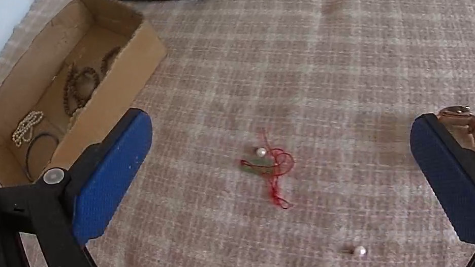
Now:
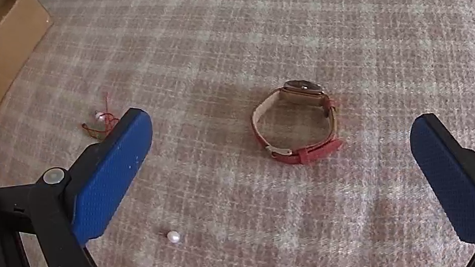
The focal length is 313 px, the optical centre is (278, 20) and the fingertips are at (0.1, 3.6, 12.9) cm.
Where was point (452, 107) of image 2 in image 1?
out of view
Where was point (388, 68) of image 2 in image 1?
out of view
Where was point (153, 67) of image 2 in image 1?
[312, 101]
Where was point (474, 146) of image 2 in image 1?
out of view
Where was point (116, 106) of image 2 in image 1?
[277, 141]
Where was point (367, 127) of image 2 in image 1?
out of view
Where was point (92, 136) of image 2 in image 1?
[256, 171]
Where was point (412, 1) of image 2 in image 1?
out of view
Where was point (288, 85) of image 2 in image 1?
[446, 111]
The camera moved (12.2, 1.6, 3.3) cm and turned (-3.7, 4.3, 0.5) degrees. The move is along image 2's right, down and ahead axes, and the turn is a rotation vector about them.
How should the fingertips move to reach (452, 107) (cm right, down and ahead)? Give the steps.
Same point in image 1: out of view, so can't triangulate
Estimated depth ~ 20.6 cm
Right of the camera ~ 13.3 cm
Down from the camera ~ 6.7 cm
Offset = (right, down, depth) - fingertips = (13.3, 6.7, 20.6) - (0.1, 3.6, 12.9) = (13.2, 3.1, 7.7) cm
Between the fingers? no
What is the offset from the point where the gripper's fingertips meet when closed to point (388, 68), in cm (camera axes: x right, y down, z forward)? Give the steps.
Same point in image 1: out of view, so can't triangulate
Estimated depth ~ 23.6 cm
Right of the camera ~ 8.7 cm
Down from the camera ~ 3.9 cm
Offset = (right, down, depth) - fingertips = (8.7, 3.9, 23.6) - (0.1, 3.6, 12.9) = (8.6, 0.3, 10.7) cm
Between the fingers? no
